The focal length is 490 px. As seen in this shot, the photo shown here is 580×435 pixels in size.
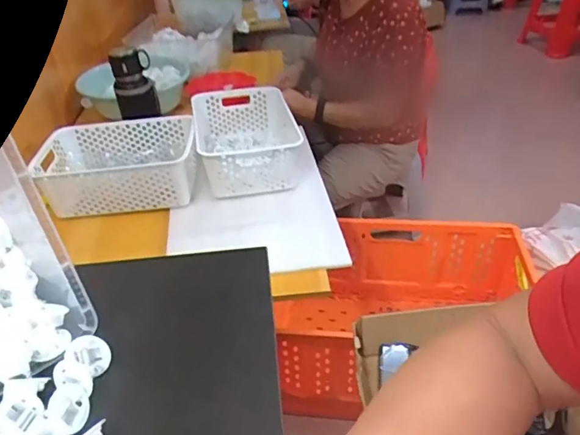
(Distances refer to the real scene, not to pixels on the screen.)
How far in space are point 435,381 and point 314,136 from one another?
1196mm

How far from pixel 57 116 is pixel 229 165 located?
0.675 metres

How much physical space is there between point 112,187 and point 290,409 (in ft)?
2.136

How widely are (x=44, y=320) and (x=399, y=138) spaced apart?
1239 millimetres

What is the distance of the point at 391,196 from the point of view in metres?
1.820

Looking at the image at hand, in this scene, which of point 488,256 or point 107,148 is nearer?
point 107,148

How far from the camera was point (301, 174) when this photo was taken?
1.010 meters

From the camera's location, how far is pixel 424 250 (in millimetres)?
1343

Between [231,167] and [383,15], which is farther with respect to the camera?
[383,15]

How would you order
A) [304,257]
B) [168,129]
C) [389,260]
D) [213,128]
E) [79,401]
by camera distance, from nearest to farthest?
[79,401] < [304,257] < [168,129] < [213,128] < [389,260]

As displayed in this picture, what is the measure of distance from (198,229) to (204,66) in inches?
30.33

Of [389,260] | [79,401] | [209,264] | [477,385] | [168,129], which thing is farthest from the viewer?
[389,260]

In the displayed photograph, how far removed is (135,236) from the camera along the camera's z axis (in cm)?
89.2

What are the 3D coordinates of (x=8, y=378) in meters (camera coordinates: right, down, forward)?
(-0.210, 0.120, 0.364)

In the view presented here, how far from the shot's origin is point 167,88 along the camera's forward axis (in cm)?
135.4

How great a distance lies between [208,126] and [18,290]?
2.696 feet

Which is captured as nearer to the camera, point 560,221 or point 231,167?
point 231,167

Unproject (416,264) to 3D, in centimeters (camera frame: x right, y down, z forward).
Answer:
(35.8, 13.4, 138.4)

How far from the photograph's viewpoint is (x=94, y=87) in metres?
1.332

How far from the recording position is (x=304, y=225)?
91.8 centimetres

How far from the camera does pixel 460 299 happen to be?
1445 mm

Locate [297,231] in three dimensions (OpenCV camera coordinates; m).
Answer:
(0.014, 0.027, 0.915)

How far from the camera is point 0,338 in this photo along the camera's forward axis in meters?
0.388
